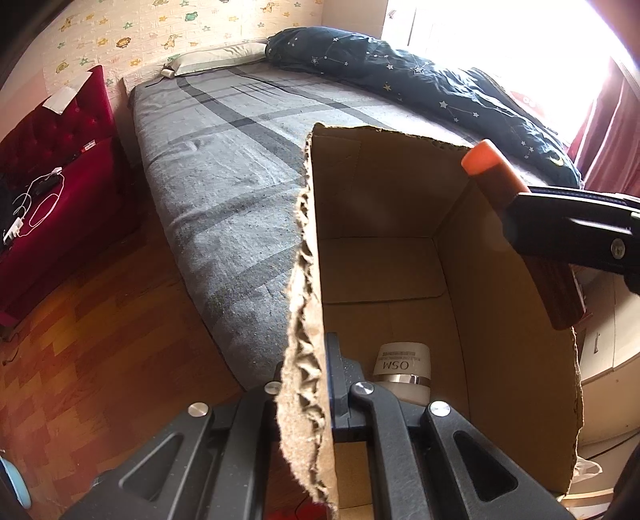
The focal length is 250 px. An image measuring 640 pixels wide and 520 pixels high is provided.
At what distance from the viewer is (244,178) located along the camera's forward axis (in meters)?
0.345

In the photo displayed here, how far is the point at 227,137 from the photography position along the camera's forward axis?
43.3cm

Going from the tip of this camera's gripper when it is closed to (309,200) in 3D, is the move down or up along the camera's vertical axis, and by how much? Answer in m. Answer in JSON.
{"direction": "up", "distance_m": 0.060}

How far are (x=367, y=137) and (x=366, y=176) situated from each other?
0.027 meters

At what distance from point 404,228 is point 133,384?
96.5cm

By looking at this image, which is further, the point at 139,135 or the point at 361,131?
the point at 139,135

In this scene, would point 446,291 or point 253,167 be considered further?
point 253,167

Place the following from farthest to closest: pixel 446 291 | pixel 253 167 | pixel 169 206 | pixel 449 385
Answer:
1. pixel 253 167
2. pixel 169 206
3. pixel 446 291
4. pixel 449 385

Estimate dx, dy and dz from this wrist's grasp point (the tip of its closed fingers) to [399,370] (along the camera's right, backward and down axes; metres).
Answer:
(0.054, -0.014, 0.026)

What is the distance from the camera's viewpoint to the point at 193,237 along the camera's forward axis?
282 millimetres

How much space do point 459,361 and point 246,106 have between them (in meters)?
0.757

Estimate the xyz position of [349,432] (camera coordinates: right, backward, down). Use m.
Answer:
(0.010, -0.066, 0.049)

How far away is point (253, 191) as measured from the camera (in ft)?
1.067

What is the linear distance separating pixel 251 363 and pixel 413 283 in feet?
0.515

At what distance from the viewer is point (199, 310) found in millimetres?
258

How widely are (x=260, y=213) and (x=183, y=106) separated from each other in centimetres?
65.6

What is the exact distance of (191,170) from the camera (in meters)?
0.356

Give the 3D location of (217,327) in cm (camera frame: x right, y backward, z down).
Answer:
(-10.3, -23.8, 5.2)

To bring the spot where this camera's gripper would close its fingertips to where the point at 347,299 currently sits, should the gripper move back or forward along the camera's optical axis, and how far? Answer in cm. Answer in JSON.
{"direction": "forward", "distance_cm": 4.0}

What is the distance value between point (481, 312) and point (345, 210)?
0.382 ft

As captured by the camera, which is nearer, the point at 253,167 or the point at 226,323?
the point at 226,323

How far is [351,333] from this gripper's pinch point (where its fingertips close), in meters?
0.040

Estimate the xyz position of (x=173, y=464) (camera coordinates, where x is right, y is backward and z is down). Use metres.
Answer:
(-0.037, -0.042, 0.049)

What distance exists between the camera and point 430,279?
0.178 meters

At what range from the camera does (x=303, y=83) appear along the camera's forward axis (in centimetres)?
76.0

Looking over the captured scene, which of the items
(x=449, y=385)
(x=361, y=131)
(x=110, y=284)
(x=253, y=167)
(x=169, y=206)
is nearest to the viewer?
(x=361, y=131)

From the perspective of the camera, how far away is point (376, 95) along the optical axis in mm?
720
